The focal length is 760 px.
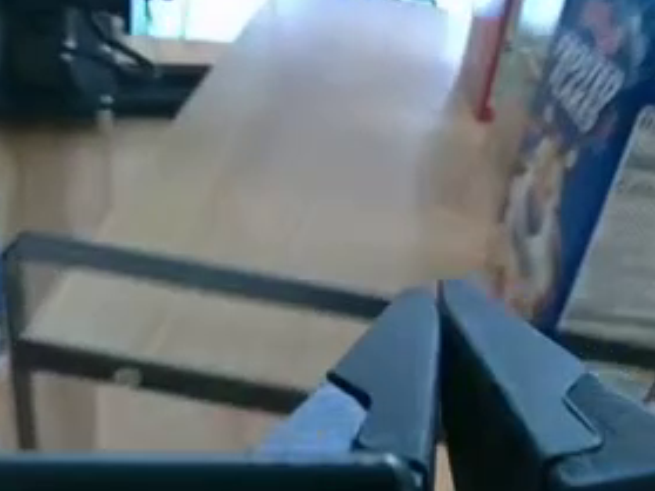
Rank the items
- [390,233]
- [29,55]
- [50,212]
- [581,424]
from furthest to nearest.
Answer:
[29,55]
[50,212]
[390,233]
[581,424]

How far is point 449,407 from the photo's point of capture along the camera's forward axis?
9.1 centimetres

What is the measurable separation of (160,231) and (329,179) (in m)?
0.081

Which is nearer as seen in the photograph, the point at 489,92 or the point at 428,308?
the point at 428,308

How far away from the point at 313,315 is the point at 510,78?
15.1 cm

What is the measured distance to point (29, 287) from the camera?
25.1 cm

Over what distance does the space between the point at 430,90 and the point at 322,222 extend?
15.7cm

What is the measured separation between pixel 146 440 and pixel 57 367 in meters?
0.166

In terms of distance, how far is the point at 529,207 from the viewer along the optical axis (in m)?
0.243

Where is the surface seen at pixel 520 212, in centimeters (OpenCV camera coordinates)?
(6.5, -1.1, 25.4)

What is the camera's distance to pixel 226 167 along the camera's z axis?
12.94 inches

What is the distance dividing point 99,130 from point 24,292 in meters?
0.427

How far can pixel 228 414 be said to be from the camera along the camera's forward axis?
0.409 meters

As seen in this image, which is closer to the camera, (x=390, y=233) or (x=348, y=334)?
(x=348, y=334)

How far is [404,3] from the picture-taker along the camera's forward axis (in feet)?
1.794

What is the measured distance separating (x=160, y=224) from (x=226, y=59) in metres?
0.166

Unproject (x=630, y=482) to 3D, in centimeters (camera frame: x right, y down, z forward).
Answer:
(1.8, 1.4, 4.7)

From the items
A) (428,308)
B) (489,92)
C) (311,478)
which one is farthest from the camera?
(489,92)

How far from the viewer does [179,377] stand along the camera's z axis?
0.759 ft

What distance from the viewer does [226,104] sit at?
379 mm

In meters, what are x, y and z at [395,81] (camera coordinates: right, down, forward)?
(0.040, -0.095, 0.432)

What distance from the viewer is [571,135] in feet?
0.698

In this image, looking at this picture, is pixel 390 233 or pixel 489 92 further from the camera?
pixel 489 92
